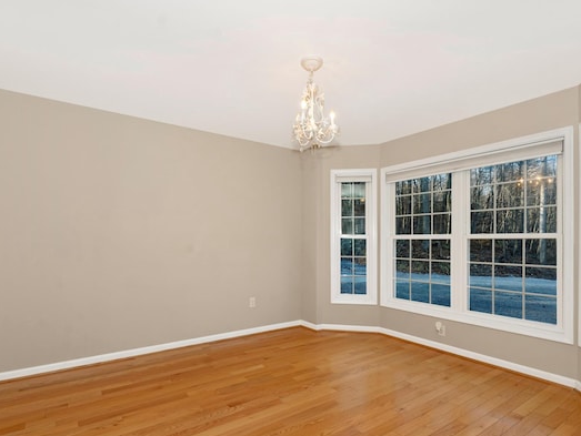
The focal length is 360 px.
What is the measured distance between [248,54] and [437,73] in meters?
1.51

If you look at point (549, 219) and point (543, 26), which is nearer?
point (543, 26)

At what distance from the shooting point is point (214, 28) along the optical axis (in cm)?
232

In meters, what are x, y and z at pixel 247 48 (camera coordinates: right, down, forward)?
(-0.30, -1.19, 2.55)

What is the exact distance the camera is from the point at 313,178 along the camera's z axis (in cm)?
510

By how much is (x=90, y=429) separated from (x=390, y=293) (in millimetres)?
3542

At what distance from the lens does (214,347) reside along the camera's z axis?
163 inches

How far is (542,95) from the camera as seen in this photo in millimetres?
3220

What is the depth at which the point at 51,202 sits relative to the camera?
3.46 m

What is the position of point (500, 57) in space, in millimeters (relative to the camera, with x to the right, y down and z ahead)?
(1538, -1176, 2615)

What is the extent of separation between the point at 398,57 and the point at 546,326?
275cm

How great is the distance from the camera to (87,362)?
11.6 feet

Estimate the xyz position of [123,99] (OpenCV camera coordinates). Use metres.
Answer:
(-1.60, -1.14, 3.50)

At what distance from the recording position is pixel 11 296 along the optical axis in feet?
10.6

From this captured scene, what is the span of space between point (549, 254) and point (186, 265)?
3.80 m

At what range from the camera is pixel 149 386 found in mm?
3064

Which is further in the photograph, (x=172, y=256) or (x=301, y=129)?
(x=172, y=256)

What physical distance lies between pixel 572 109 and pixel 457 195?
131 cm

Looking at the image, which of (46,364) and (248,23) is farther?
(46,364)

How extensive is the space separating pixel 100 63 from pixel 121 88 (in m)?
0.44

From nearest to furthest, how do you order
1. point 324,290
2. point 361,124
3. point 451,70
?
1. point 451,70
2. point 361,124
3. point 324,290

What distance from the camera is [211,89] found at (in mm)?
3260

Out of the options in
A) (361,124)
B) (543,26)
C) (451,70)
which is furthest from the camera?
(361,124)
